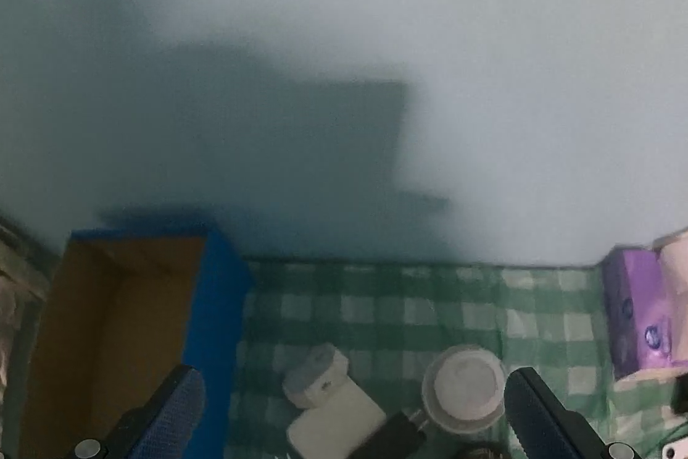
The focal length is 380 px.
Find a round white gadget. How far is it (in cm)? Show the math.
Position in the image: (316, 376)
Edges: (291, 403), (342, 352)
Size in the image = sqrt((342 - 291)^2 + (403 - 352)^2) = 72 px
Actual size ≈ 7.0 cm
Distance = focal length * actual size / size in the image = 380 * 7.0 / 72 = 36.9 cm
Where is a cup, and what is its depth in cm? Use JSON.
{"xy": [464, 388], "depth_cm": 29.5}
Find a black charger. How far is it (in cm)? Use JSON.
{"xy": [390, 444], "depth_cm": 32.0}
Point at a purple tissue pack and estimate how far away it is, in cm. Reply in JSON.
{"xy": [637, 320], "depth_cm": 30.2}
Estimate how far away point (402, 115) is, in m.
0.26
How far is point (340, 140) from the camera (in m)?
0.28
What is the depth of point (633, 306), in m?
0.31
